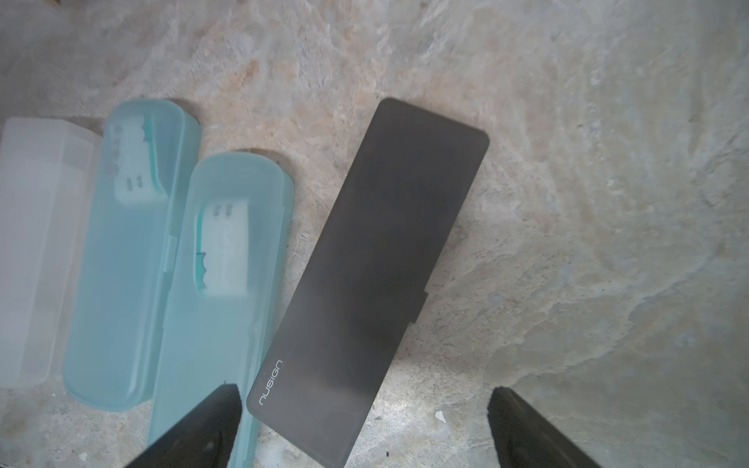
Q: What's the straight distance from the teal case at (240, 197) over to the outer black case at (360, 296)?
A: 10.8 cm
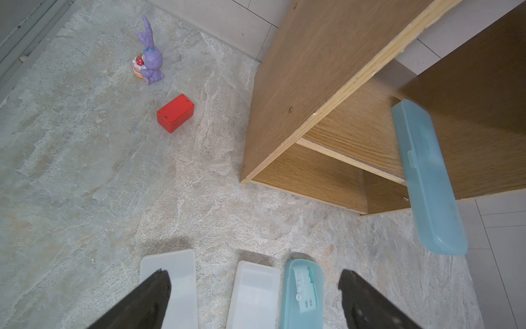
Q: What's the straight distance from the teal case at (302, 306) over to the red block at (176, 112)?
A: 36.0 cm
